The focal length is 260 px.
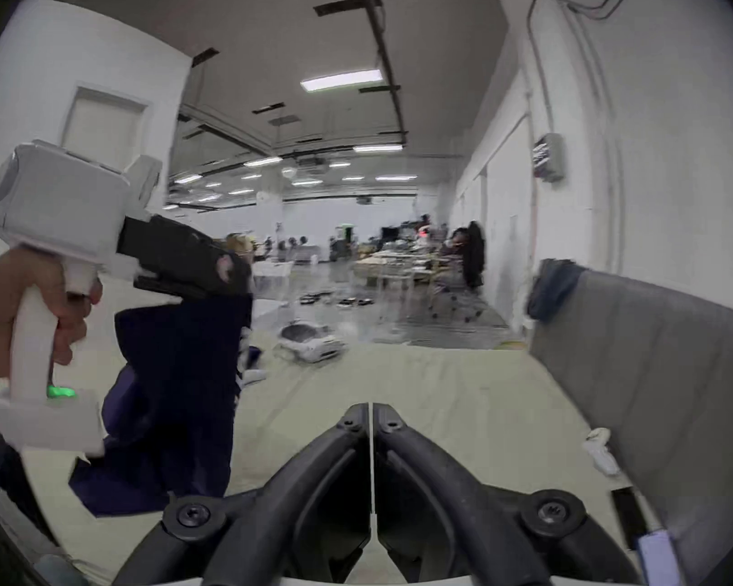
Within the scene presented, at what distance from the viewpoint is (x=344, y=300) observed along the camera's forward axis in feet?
12.745

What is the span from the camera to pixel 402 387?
725mm

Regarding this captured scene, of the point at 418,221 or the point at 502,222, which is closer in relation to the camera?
the point at 502,222

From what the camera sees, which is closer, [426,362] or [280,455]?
[280,455]

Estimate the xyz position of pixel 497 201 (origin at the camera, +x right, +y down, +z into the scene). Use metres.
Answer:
(1.927, -1.354, 3.338)

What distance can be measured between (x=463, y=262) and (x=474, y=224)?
1.643ft

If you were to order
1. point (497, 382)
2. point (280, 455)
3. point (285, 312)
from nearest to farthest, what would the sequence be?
1. point (280, 455)
2. point (497, 382)
3. point (285, 312)

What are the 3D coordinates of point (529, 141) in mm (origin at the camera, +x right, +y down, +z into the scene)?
(1677, -1571, 2025)

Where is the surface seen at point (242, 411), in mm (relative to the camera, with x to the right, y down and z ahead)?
(-320, 301, 572)

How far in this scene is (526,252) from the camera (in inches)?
93.18

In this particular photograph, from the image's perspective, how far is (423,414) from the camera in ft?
1.947

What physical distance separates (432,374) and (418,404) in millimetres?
187

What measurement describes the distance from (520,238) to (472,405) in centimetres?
255.0

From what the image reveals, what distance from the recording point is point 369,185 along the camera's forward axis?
19.338 feet

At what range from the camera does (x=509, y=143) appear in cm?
261.5

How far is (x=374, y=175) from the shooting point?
584.2 centimetres

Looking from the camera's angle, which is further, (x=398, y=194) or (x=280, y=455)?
(x=398, y=194)

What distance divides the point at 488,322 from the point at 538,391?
96.53 inches

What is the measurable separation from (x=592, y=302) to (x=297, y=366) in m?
0.929

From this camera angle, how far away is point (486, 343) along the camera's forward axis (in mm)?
2285

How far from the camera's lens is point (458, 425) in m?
0.542

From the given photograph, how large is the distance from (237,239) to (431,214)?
4393 mm

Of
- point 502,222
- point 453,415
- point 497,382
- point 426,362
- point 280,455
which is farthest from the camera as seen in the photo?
point 502,222
